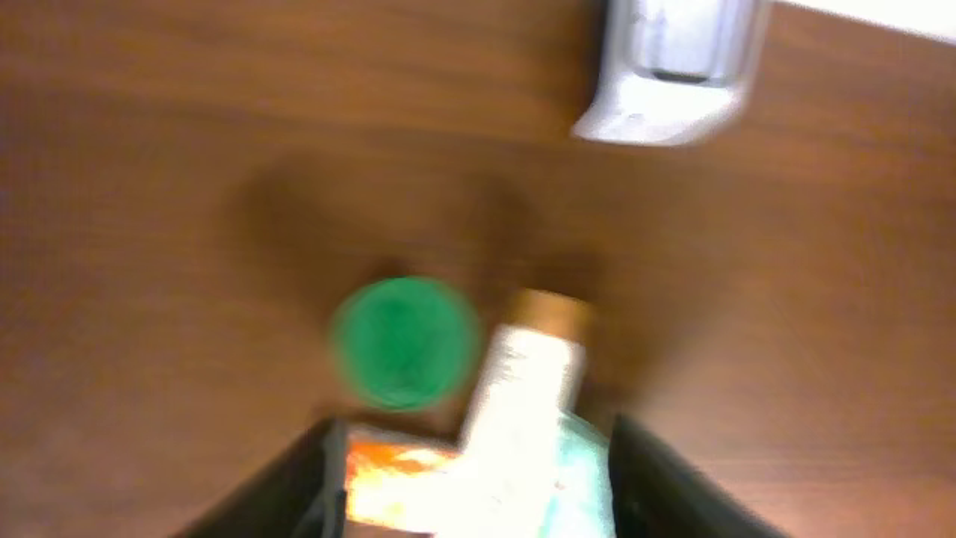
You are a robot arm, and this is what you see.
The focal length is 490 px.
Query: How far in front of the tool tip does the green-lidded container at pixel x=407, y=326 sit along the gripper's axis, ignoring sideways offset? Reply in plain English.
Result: 13.2 centimeters or so.
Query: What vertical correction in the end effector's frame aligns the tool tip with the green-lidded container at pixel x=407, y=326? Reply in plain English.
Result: Move 5.8 centimeters down.
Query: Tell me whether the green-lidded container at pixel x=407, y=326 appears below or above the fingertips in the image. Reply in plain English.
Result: The green-lidded container at pixel x=407, y=326 appears above the fingertips in the image.
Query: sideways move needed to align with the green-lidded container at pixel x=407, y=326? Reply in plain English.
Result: It's 3.5 centimeters left.
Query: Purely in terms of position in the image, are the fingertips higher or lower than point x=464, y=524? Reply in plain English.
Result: In the image, the fingertips appear higher than point x=464, y=524.
